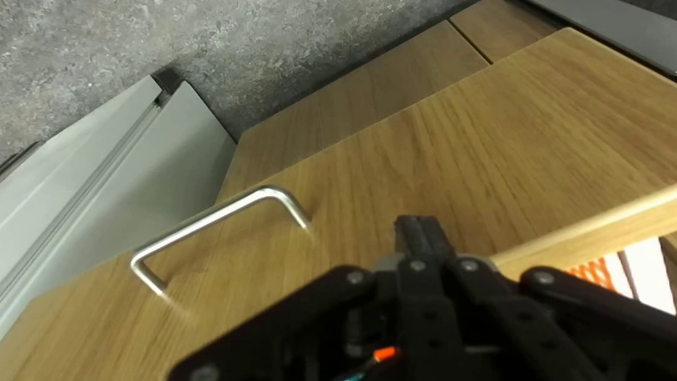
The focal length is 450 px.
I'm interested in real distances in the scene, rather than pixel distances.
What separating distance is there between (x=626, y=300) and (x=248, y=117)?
38.60 inches

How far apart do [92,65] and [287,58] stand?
41.8 cm

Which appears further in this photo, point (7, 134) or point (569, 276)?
point (7, 134)

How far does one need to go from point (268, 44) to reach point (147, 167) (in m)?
0.380

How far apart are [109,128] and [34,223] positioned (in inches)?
8.82

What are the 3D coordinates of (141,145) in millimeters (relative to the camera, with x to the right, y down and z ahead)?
(-321, -73, 731)

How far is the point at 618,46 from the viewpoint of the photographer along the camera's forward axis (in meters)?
0.439

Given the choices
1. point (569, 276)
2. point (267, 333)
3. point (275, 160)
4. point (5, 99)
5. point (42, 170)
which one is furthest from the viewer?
point (5, 99)

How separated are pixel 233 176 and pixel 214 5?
1.225ft

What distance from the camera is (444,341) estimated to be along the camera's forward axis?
9.0 cm

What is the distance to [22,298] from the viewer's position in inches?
17.68

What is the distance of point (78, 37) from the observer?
3.034 feet

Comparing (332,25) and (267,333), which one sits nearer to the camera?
(267,333)

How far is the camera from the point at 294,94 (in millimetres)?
1004

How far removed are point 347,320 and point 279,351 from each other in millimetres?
26

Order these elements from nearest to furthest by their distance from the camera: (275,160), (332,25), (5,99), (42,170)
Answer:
(42,170) < (275,160) < (332,25) < (5,99)

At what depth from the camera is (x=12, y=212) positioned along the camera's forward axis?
483 millimetres

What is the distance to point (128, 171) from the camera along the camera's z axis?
2.210 ft

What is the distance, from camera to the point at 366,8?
90.6 centimetres

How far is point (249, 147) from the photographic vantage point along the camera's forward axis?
2.738 ft

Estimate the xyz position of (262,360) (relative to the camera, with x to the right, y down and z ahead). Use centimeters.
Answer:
(-1.5, 3.4, 9.1)

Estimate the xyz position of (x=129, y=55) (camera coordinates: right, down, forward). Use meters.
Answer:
(-0.441, -0.284, 0.946)

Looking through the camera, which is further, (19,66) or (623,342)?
(19,66)
